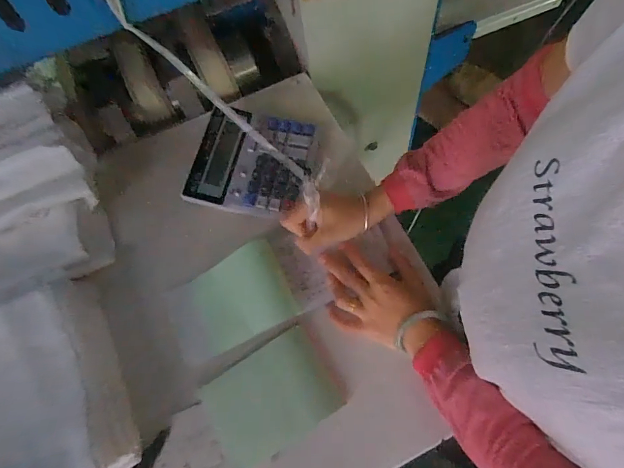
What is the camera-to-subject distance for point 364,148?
0.861m

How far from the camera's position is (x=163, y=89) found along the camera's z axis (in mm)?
597

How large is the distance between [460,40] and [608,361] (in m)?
0.967

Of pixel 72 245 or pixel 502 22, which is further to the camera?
pixel 502 22

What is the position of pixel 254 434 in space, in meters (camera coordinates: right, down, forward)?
(-0.063, 0.225, 0.412)

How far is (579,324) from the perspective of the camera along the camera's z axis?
7.58 inches

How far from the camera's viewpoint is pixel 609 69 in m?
0.218

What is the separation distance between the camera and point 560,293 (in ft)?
0.689

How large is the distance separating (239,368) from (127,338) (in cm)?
13.7

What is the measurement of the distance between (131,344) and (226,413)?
0.140m

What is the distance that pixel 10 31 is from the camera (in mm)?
423

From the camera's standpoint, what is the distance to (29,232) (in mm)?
518

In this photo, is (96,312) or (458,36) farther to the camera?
(458,36)

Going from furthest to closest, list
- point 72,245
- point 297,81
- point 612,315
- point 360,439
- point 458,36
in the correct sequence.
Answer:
point 458,36 → point 297,81 → point 72,245 → point 360,439 → point 612,315

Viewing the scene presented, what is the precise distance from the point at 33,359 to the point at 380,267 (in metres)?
0.405

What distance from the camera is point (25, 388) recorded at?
41.3 cm

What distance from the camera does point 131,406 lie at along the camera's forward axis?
415 mm

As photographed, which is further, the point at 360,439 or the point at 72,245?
the point at 72,245

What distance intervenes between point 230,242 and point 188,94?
26.4 centimetres

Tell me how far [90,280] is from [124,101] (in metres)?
0.284

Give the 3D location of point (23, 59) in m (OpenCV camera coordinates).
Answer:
(-0.336, -0.204, 0.447)

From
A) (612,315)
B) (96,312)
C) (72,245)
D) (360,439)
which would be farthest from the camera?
(72,245)

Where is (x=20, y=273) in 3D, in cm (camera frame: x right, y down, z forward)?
(-38.1, 5.1, 50.2)
